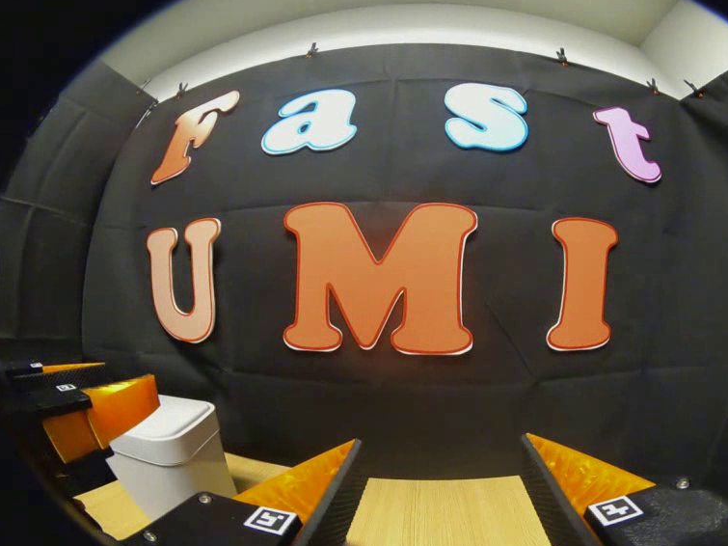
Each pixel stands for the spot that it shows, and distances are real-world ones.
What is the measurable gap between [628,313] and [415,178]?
0.630 m

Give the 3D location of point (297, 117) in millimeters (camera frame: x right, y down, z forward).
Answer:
(-186, -434, 655)

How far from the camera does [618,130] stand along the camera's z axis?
1.820 ft

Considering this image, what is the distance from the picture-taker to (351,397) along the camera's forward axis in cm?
64.0

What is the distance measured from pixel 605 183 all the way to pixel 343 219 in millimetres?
643

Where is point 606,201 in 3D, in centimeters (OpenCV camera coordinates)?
(57.0, -22.5, 55.5)

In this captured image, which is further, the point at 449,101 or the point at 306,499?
the point at 449,101

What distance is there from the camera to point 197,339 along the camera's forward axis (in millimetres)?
678

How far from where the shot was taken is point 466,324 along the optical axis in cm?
60.3

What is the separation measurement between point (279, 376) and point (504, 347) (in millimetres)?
516

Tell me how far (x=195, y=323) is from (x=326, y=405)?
398 millimetres

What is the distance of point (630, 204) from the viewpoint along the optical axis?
541 millimetres

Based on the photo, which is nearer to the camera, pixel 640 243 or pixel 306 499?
pixel 306 499

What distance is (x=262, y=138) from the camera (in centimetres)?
64.7

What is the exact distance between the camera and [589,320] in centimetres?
54.7

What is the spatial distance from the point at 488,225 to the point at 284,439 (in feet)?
2.496

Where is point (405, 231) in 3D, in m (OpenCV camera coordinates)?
(0.083, -0.099, 0.628)

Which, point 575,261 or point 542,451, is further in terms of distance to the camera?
point 575,261

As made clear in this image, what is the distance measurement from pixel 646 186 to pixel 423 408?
89.1 centimetres

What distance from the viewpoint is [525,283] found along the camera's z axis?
584 millimetres

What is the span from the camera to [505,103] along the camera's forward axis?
0.627 metres
